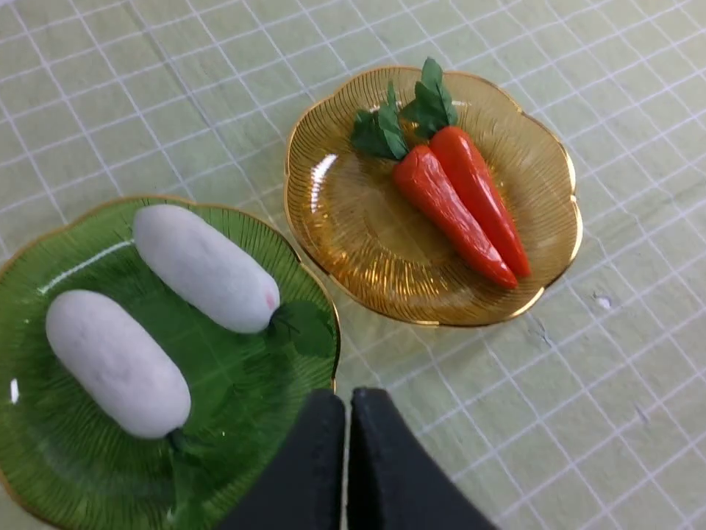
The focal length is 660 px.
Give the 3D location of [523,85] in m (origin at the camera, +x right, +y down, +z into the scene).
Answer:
(0.166, -0.175, 0.653)

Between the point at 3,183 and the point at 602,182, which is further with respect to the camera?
the point at 602,182

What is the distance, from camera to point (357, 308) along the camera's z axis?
20.73 inches

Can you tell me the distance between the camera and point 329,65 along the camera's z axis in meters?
0.624

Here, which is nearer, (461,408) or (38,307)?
(38,307)

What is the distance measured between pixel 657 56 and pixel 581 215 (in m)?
0.227

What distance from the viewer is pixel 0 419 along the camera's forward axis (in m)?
0.430

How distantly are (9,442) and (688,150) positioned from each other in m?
0.633

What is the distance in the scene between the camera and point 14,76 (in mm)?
562

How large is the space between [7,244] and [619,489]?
0.499 metres

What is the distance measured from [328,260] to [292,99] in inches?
6.77

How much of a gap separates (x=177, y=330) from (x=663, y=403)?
0.388 meters

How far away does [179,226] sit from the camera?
47.3cm

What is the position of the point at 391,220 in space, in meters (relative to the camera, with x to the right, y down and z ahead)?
(0.033, -0.038, 0.565)

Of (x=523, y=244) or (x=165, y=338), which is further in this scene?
(x=523, y=244)

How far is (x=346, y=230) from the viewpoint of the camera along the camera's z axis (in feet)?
1.805

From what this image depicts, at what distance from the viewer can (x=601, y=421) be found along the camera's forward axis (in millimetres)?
524

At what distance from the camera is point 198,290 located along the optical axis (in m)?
0.468

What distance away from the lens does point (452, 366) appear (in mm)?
521

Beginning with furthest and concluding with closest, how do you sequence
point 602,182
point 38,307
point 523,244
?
point 602,182
point 523,244
point 38,307

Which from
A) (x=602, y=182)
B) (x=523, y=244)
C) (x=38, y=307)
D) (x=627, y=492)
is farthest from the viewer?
(x=602, y=182)

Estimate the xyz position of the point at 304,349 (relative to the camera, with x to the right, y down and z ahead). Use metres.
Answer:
(-0.034, 0.058, 0.453)

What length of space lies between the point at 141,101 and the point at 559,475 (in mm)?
457
